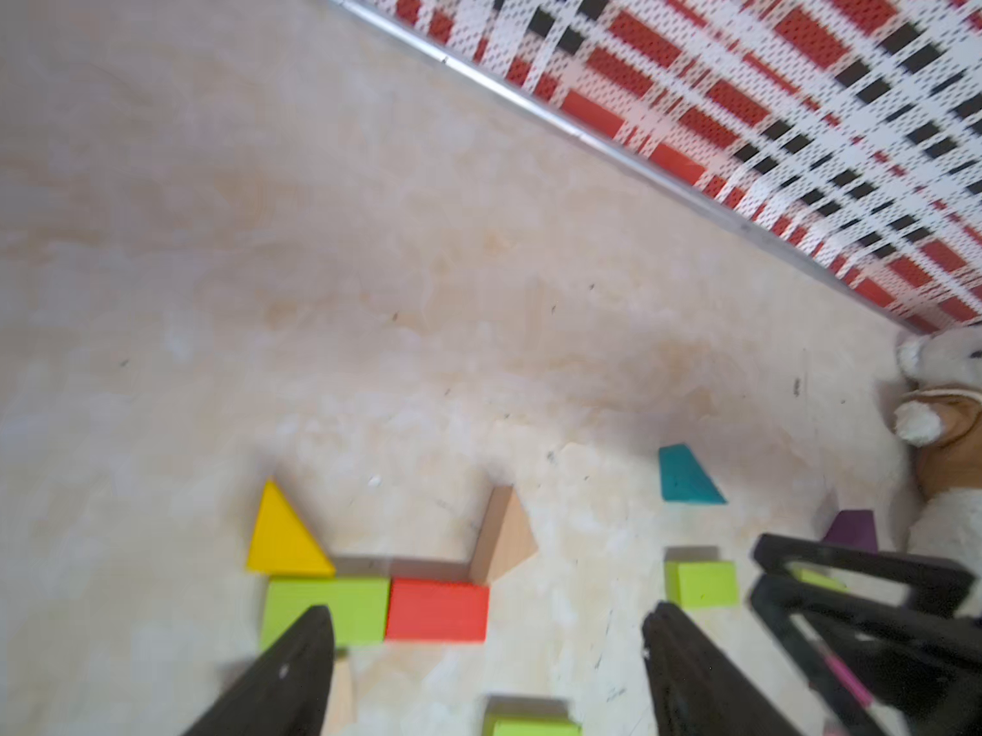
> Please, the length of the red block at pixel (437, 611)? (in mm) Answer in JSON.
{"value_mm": 57}
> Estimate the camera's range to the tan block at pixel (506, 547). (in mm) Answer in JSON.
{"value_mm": 255}
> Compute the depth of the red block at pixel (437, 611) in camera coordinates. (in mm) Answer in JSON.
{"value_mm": 245}
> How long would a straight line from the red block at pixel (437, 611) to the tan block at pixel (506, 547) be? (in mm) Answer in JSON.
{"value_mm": 50}
